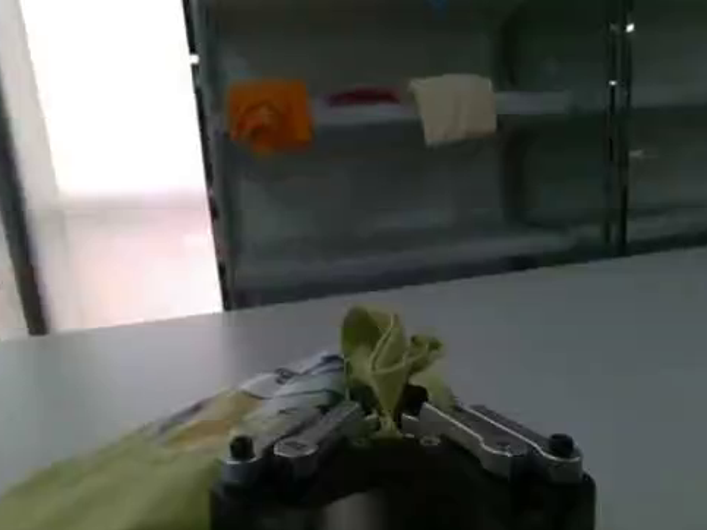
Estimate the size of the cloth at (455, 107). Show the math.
Real size ≈ 15.5 cm
Edges: (449, 75), (462, 140)
Apparent size = √((462 - 449)² + (140 - 75)²) = 66 px
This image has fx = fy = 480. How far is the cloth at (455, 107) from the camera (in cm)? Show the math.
Depth = focal length × real size / apparent size = 480 × 15.5 / 66 = 112.7 cm
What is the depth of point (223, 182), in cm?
141.2
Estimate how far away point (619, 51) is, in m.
1.110
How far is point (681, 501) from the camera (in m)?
0.224
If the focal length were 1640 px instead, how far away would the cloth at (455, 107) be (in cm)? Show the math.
Depth = focal length × real size / apparent size = 1640 × 15.5 / 66 = 385.2 cm
